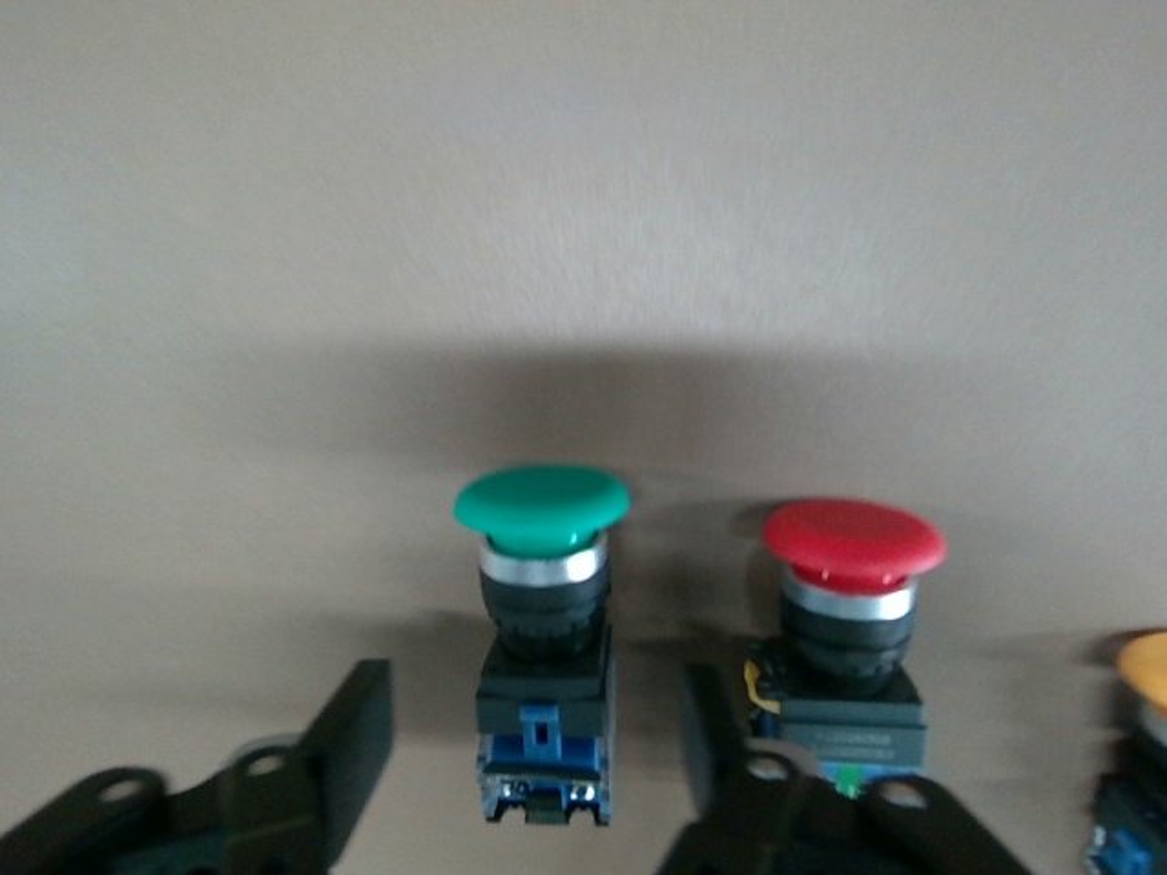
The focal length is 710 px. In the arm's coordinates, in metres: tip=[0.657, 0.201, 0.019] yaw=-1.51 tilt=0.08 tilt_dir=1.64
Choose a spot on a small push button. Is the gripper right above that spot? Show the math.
Small push button: pixel (542, 638)
Where the gripper would land: (541, 697)
Offset right in the picture ~ 0.001 m
Offset up in the picture ~ 0.017 m
Picture right, in the arm's axes = (cos(yaw), sin(yaw)) = (cos(-1.51), sin(-1.51)) = (0.061, -0.998)
Picture up, in the arm's axes = (-sin(yaw), cos(yaw)) = (0.998, 0.061)
Move = offset right * picture right + offset up * picture up = 0.001 * (0.061, -0.998) + 0.017 * (0.998, 0.061) = (0.017, 0.000) m
New position = tip + move = (0.657, 0.201) + (0.017, 0.000) = (0.674, 0.201) m
Distance to move = sqrt(0.017**2 + 0.000**2) = 0.017 m
Lined up (within 0.02 m)? 0.017 < 0.02, so yes
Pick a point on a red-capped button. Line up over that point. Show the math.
Red-capped button: pixel (854, 627)
Where the gripper would land: (541, 697)
Offset right in the picture ~ 0.069 m
Offset up in the picture ~ 0.019 m
Picture right, in the arm's axes = (cos(yaw), sin(yaw)) = (cos(-1.51), sin(-1.51)) = (0.061, -0.998)
Picture up, in the arm's axes = (-sin(yaw), cos(yaw)) = (0.998, 0.061)
Move = offset right * picture right + offset up * picture up = 0.069 * (0.061, -0.998) + 0.019 * (0.998, 0.061) = (0.023, -0.068) m
New position = tip + move = (0.657, 0.201) + (0.023, -0.068) = (0.680, 0.133) m
Distance to move = sqrt(0.023**2 + (-0.068)**2) = 0.072 m
Lined up to begin with (within 0.02 m)? 0.072 >= 0.02, so no
